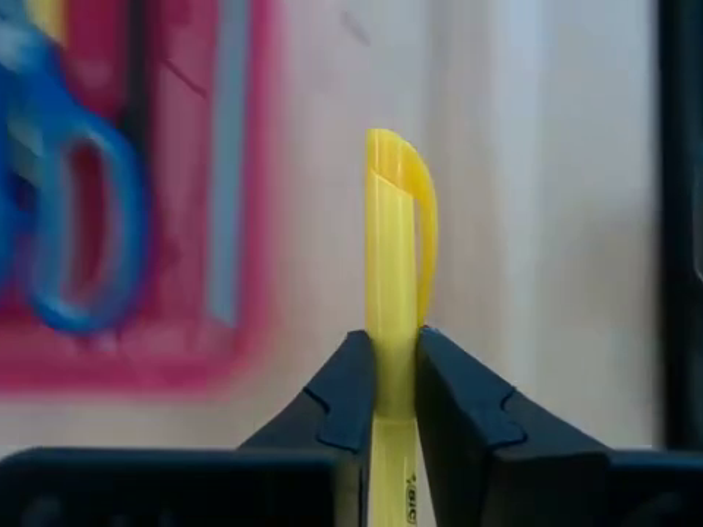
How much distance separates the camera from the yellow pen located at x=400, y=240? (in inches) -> 4.0
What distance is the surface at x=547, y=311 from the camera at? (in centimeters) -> 17.7
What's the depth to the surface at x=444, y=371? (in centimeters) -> 8.2
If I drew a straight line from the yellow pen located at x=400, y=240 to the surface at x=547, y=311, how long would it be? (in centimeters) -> 9.9
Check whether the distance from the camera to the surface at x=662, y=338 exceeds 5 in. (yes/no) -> Yes.
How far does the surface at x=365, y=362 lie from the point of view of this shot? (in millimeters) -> 88
